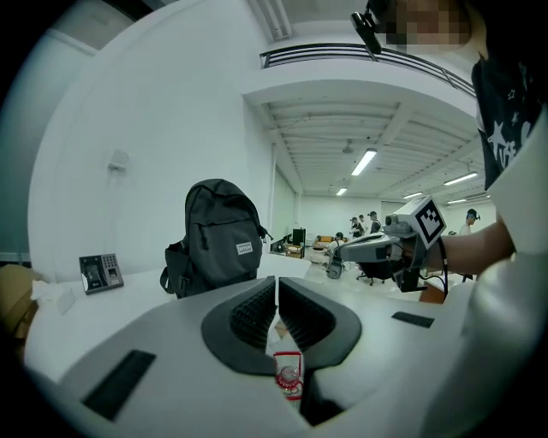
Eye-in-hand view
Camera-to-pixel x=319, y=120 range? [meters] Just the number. 1.75
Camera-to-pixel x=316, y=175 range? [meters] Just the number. 4.07
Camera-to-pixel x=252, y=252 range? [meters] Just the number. 0.39
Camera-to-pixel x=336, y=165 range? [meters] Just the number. 3.23
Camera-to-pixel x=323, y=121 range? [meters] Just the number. 1.76
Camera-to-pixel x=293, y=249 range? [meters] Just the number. 3.58
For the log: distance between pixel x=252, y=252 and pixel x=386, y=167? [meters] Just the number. 4.21
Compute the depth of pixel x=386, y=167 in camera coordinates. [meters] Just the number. 2.77
